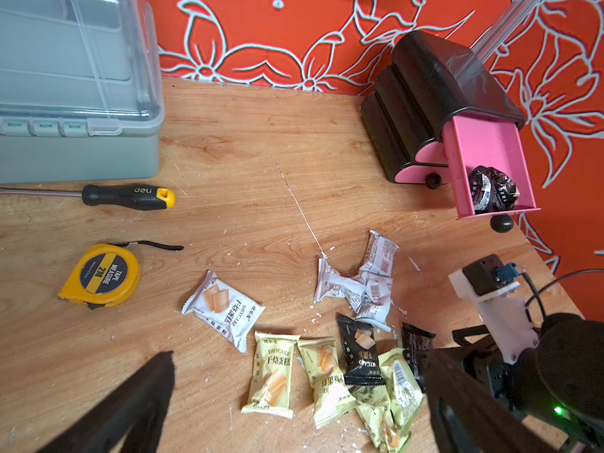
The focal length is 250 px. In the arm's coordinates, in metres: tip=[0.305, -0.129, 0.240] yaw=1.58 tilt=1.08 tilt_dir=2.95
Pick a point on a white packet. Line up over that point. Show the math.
White packet: pixel (230, 312)
Going straight down, the gripper lands at: (225, 384)
Error right in the picture ≈ -0.006 m
Error up in the picture ≈ 0.066 m
Picture right, in the arm's axes = (cos(yaw), sin(yaw)) = (cos(1.58), sin(1.58)) = (-0.009, 1.000)
Picture up, in the arm's axes = (-sin(yaw), cos(yaw)) = (-1.000, -0.009)
Move = error right * picture right + error up * picture up = -0.006 * (-0.009, 1.000) + 0.066 * (-1.000, -0.009) = (-0.066, -0.007) m
New position = tip + move = (0.305, -0.129) + (-0.066, -0.007) = (0.239, -0.136) m
Distance to move = sqrt((-0.066)^2 + (-0.007)^2) = 0.066 m
Lined up before moving (within 0.02 m)? 0.066 >= 0.02, so no
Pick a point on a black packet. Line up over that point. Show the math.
Black packet: pixel (364, 375)
Going straight down, the gripper lands at: (225, 384)
Error right in the picture ≈ 0.159 m
Error up in the picture ≈ 0.010 m
Picture right, in the arm's axes = (cos(yaw), sin(yaw)) = (cos(1.58), sin(1.58)) = (-0.009, 1.000)
Picture up, in the arm's axes = (-sin(yaw), cos(yaw)) = (-1.000, -0.009)
Move = error right * picture right + error up * picture up = 0.159 * (-0.009, 1.000) + 0.010 * (-1.000, -0.009) = (-0.011, 0.159) m
New position = tip + move = (0.305, -0.129) + (-0.011, 0.159) = (0.294, 0.030) m
Distance to move = sqrt((-0.011)^2 + 0.159^2) = 0.159 m
Lined up before moving (within 0.02 m)? 0.159 >= 0.02, so no
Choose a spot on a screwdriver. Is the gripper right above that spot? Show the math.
Screwdriver: pixel (142, 197)
Going straight down, the gripper lands at: (225, 384)
Error right in the picture ≈ -0.130 m
Error up in the picture ≈ 0.184 m
Picture right, in the arm's axes = (cos(yaw), sin(yaw)) = (cos(1.58), sin(1.58)) = (-0.009, 1.000)
Picture up, in the arm's axes = (-sin(yaw), cos(yaw)) = (-1.000, -0.009)
Move = error right * picture right + error up * picture up = -0.130 * (-0.009, 1.000) + 0.184 * (-1.000, -0.009) = (-0.183, -0.132) m
New position = tip + move = (0.305, -0.129) + (-0.183, -0.132) = (0.122, -0.261) m
Distance to move = sqrt((-0.183)^2 + (-0.132)^2) = 0.226 m
Lined up (within 0.02 m)? 0.226 >= 0.02, so no
